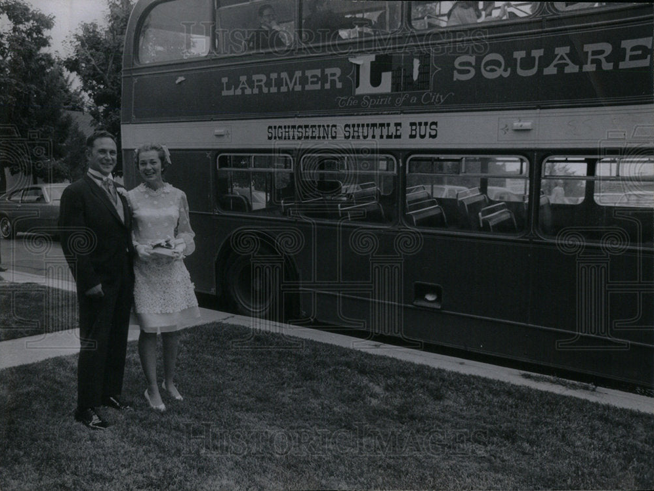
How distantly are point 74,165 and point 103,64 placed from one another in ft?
7.36

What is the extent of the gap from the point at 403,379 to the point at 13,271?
806 cm

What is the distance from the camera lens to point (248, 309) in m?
7.55

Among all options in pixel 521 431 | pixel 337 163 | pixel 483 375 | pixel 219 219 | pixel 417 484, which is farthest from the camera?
pixel 219 219

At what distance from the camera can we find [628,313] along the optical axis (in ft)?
16.1

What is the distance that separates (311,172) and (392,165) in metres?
1.01

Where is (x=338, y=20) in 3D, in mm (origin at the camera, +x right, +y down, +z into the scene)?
(112, -2252, 6250)

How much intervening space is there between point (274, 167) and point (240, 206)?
0.73 meters

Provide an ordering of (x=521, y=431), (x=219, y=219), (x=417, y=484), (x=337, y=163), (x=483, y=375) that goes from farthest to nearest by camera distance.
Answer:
1. (x=219, y=219)
2. (x=337, y=163)
3. (x=483, y=375)
4. (x=521, y=431)
5. (x=417, y=484)

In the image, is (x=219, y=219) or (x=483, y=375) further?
(x=219, y=219)

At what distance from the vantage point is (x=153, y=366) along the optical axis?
14.4 ft

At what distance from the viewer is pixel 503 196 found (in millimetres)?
5446

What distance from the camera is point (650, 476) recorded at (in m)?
3.72

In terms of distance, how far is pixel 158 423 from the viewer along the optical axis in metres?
4.19

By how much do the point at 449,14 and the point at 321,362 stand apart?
3.32m

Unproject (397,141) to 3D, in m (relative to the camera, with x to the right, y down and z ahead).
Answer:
(0.67, -1.00, 5.98)

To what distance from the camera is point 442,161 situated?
5.75 m

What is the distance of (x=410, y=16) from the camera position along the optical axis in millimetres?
5762

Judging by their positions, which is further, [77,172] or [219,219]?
[77,172]

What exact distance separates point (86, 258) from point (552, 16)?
4024mm

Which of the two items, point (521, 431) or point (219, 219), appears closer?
point (521, 431)

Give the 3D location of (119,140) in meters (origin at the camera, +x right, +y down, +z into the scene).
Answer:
(-5.74, -2.89, 17.20)

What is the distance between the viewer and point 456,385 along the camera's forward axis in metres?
5.11
